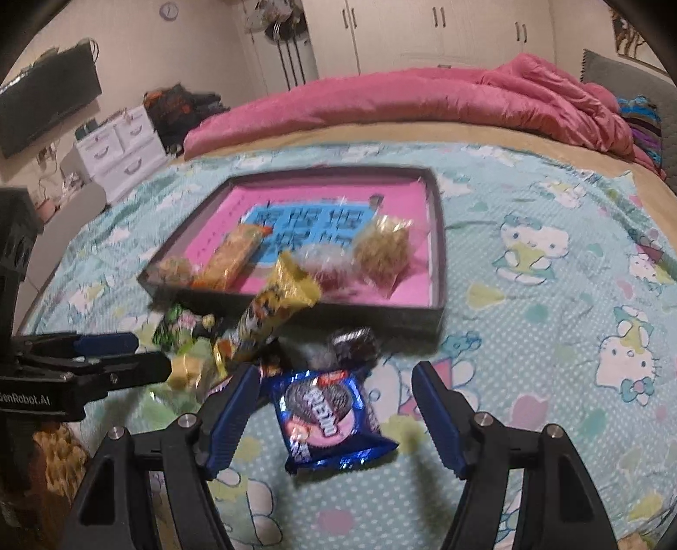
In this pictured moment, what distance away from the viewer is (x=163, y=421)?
6.19 inches

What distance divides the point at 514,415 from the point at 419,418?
6.5 centimetres

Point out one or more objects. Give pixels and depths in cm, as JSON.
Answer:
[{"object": "blue Oreo pack", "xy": [327, 419], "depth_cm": 13.4}, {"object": "small dark wrapped sweet", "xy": [356, 342], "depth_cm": 17.2}, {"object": "pink duvet", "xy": [406, 101], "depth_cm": 54.6}]

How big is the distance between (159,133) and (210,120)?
105.3 centimetres

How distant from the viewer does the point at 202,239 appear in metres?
0.315

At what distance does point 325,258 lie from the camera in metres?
0.206

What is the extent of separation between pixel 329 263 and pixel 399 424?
12.4 centimetres

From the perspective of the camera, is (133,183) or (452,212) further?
(133,183)

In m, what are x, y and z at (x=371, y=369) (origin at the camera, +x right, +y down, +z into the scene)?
(0.023, 0.065, 0.177)

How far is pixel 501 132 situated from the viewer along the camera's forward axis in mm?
502

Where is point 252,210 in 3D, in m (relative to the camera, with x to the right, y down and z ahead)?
(-0.116, -0.089, 0.344)

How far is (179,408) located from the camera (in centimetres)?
15.9

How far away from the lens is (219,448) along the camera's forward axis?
65mm

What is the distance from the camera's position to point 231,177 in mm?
382

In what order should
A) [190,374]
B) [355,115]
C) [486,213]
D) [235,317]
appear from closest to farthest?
[190,374] < [235,317] < [486,213] < [355,115]

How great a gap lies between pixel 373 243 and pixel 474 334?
106 millimetres

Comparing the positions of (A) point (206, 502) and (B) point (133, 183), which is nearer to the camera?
(A) point (206, 502)

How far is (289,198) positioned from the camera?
1.147ft
